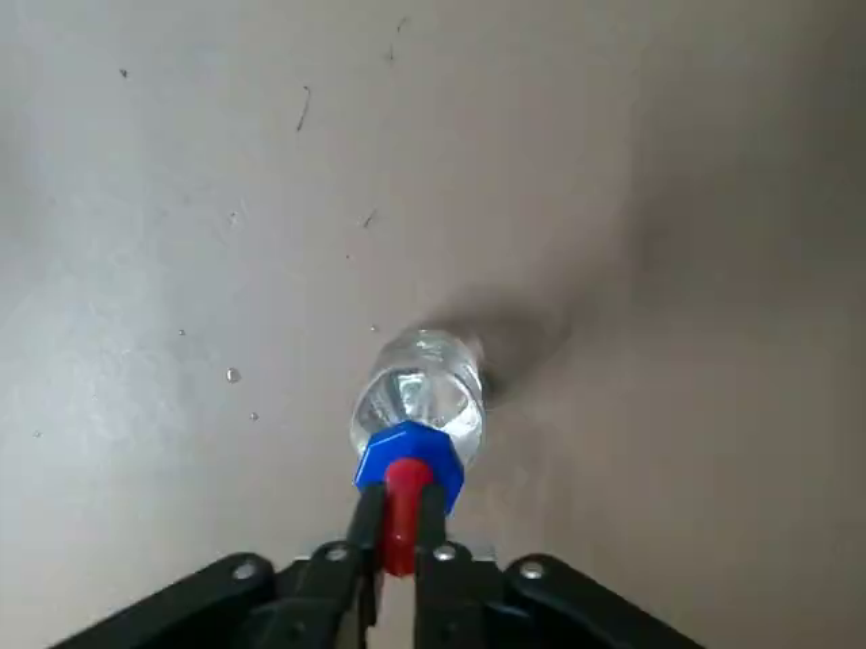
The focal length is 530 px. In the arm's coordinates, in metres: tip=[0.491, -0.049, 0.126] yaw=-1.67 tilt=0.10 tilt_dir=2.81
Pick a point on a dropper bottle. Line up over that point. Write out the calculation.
Dropper bottle: at (421, 400)
Going straight down, the gripper lands at: (425, 378)
Error right in the image: about 0.002 m
Error up in the image: about 0.013 m (measured parallel to the ground, though from here the point appears below the landing spot)
Image right, in the arm's axes = (cos(yaw), sin(yaw)) = (cos(-1.67), sin(-1.67)) = (-0.099, -0.995)
Image up, in the arm's axes = (-sin(yaw), cos(yaw)) = (0.995, -0.099)
Move = error right * image right + error up * image up = 0.002 * (-0.099, -0.995) + 0.013 * (0.995, -0.099) = (0.013, -0.003) m
Target = tip + move = (0.491, -0.049) + (0.013, -0.003) = (0.504, -0.052) m
Length of the move = sqrt(0.013^2 + (-0.003)^2) = 0.013 m
Lined up already (within 0.02 m)? 0.013 < 0.02, so yes
